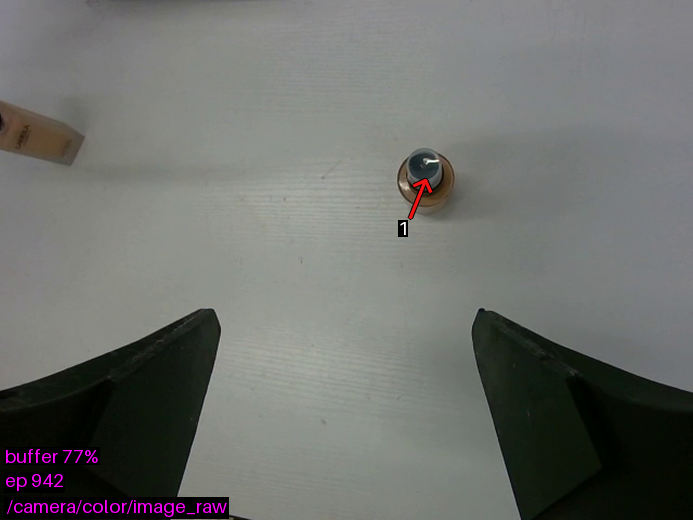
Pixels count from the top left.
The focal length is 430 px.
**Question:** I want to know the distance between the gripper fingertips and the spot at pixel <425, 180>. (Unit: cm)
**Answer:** 11.5 cm

